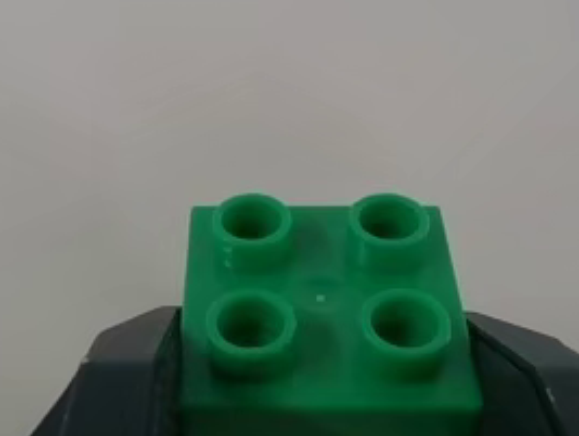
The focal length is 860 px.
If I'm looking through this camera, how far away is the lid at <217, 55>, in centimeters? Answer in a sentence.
I can't tell, because I don't see any lid.

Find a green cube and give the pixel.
<322, 380>

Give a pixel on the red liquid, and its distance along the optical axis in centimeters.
I can't find the red liquid in this picture.

